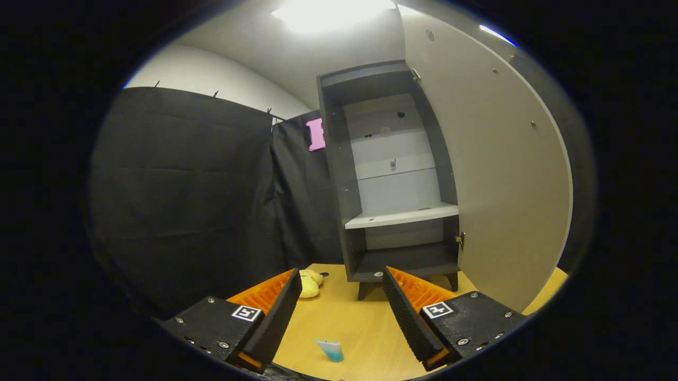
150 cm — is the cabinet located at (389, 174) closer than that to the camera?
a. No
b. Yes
b
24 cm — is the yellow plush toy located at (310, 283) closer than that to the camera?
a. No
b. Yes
a
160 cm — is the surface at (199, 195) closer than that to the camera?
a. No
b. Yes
b
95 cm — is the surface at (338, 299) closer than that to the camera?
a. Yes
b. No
a
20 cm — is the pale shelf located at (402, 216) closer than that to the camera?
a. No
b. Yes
a
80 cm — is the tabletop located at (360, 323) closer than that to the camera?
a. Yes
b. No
a
